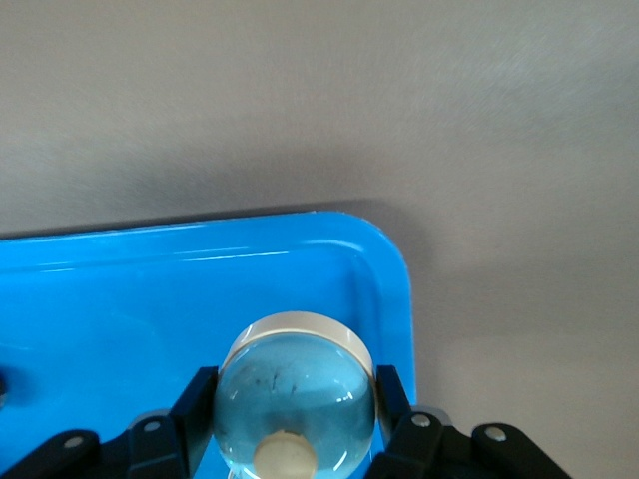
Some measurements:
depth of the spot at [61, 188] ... 0.202 m
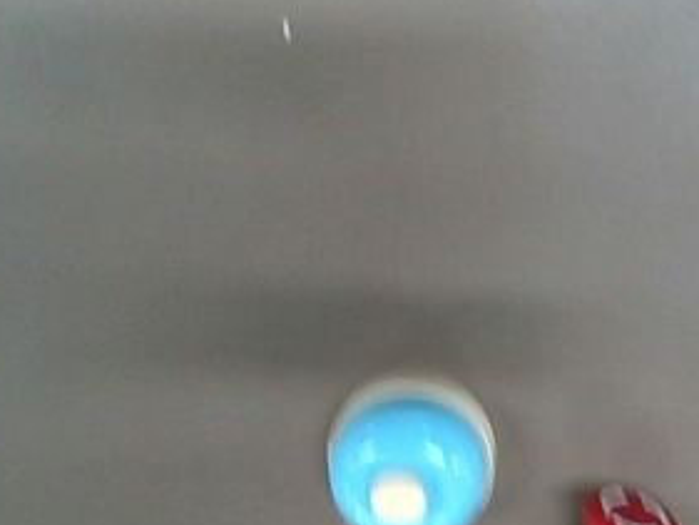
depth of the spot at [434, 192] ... 0.352 m
